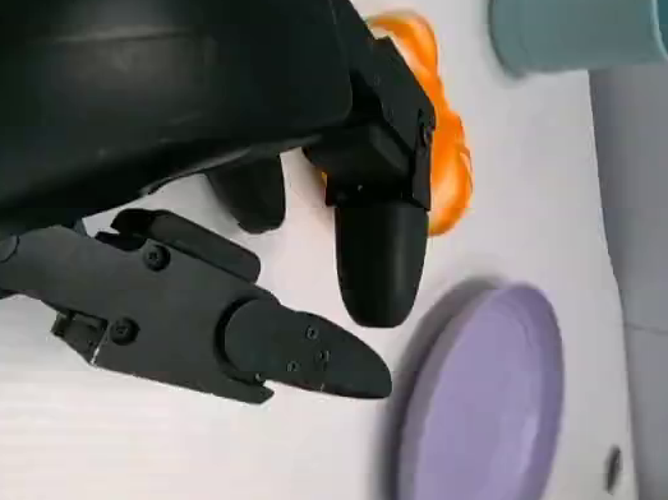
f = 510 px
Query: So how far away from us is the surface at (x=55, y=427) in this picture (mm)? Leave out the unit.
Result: 156
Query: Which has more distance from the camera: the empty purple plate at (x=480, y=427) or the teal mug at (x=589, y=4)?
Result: empty purple plate
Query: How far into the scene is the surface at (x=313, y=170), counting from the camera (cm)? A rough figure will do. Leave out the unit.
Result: 22
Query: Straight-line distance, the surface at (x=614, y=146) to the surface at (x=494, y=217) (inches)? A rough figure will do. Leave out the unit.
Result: 9
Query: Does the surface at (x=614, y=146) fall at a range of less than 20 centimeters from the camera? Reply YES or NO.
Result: NO
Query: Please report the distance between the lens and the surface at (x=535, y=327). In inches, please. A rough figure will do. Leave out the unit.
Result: 14
